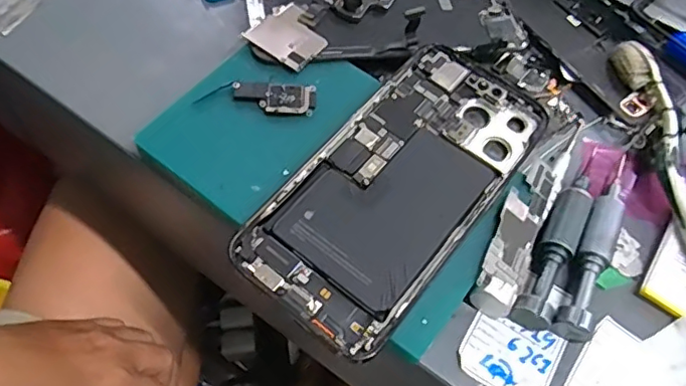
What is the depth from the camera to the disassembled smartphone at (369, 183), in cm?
26.3
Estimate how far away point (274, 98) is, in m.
0.280
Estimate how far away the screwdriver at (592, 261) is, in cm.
26.8
